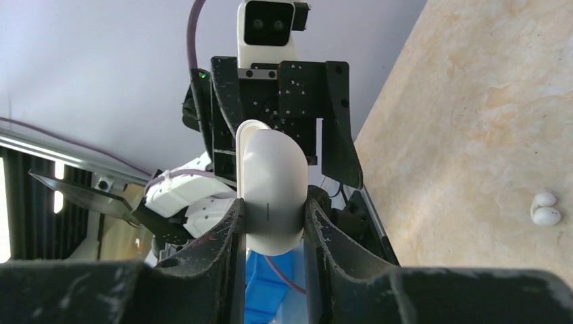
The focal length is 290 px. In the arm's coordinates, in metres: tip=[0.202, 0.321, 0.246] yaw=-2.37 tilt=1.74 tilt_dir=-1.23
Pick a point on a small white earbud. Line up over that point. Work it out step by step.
Small white earbud: at (546, 215)
Where the gripper would land: right of the image
Gap right in the image ≈ 0.032 m (measured parallel to the ground, though from here the point appears left of the landing spot)
Gap up in the image ≈ 0.066 m
Image right, in the arm's axes = (cos(yaw), sin(yaw)) = (cos(-2.37), sin(-2.37)) = (-0.717, -0.697)
Image up, in the arm's axes = (-sin(yaw), cos(yaw)) = (0.697, -0.717)
Move = gap right · image right + gap up · image up = 0.032 · (-0.717, -0.697) + 0.066 · (0.697, -0.717) = (0.023, -0.070) m
New position = tip + move = (0.202, 0.321) + (0.023, -0.070) = (0.225, 0.251) m
Length of the move = √(0.023² + (-0.070)²) = 0.074 m
Lined up already (within 0.02 m)? 0.074 ≥ 0.02, so no
